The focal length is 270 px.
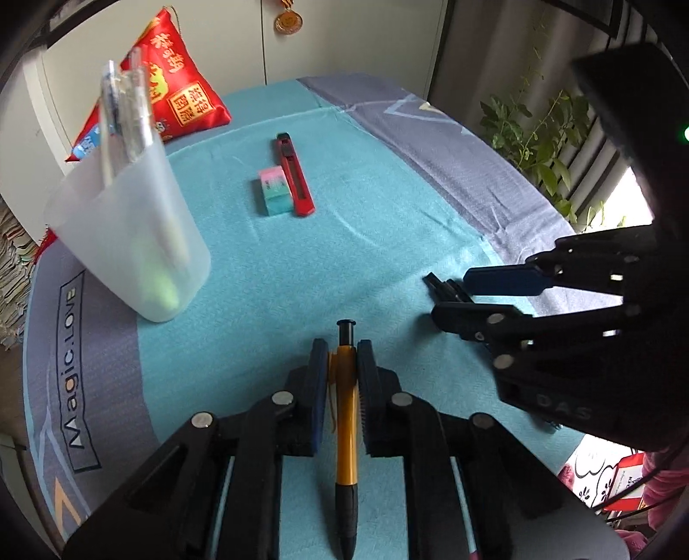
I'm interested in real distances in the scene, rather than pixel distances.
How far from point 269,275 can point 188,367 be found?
7.3 cm

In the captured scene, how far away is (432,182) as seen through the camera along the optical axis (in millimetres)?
214

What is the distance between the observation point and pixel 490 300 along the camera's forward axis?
15.5 cm

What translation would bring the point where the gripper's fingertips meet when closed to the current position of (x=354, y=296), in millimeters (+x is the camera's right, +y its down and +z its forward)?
(5, -26, 20)

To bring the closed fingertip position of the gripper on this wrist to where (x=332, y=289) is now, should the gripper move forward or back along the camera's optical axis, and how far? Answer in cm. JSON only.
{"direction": "forward", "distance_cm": 2.2}

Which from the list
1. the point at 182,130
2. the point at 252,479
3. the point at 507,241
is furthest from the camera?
the point at 182,130

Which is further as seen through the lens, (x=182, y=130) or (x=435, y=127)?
(x=435, y=127)

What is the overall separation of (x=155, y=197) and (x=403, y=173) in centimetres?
19.5

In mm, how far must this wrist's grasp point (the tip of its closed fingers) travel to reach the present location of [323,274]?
49

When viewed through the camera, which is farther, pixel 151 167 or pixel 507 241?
pixel 507 241

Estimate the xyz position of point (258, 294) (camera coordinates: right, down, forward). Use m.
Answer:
(-0.051, 0.008, 0.148)

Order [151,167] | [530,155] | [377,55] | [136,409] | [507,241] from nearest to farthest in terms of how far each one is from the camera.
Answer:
[151,167] < [136,409] < [507,241] < [530,155] < [377,55]

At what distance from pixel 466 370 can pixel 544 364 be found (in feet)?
0.23

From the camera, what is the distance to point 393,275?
16.0 centimetres

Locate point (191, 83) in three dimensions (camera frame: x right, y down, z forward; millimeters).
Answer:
(-174, -222, 196)

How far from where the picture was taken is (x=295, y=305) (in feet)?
0.48

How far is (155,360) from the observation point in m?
0.12

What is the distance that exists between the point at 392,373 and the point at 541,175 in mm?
626

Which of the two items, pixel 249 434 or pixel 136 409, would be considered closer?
pixel 249 434

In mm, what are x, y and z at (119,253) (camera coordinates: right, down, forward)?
(-99, -12, 83)

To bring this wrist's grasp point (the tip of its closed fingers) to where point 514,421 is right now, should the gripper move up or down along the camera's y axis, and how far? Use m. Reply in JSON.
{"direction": "down", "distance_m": 0.047}

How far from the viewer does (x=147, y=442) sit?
9.3 centimetres

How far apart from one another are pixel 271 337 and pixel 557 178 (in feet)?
2.23

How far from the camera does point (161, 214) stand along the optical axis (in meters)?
0.10

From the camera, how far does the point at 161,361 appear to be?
0.12 metres

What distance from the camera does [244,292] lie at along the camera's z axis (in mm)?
148

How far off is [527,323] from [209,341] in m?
0.15
